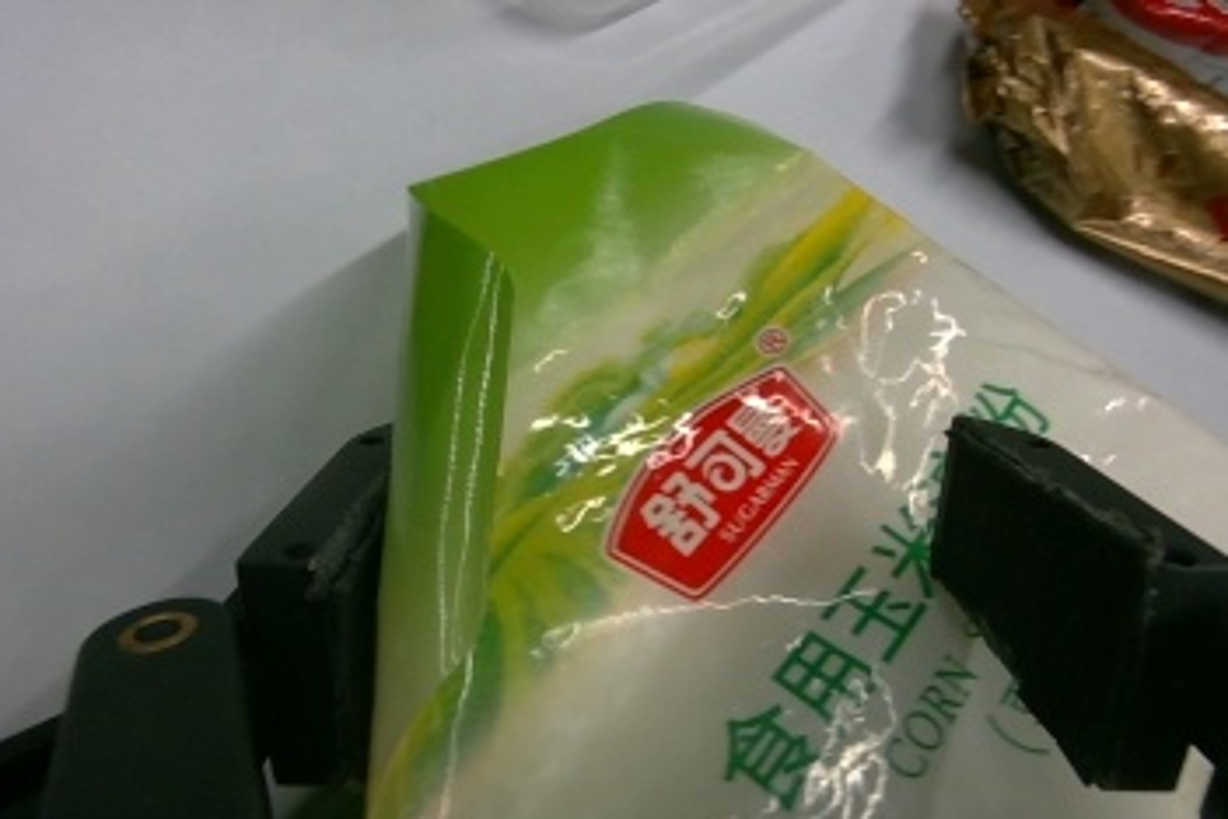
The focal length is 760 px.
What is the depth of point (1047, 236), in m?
0.200
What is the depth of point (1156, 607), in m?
0.068
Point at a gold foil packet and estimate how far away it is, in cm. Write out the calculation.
Pixel: (1163, 169)
Opposite edges: (1126, 253), (1216, 95)
Size in pixels = sqrt((1216 - 1126)**2 + (253 - 95)**2) = 182 px
True size ~ 4.7 cm
Distance from the camera = focal length * true size / size in pixels = 760 * 4.7 / 182 = 19.6 cm
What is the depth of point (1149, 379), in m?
0.184
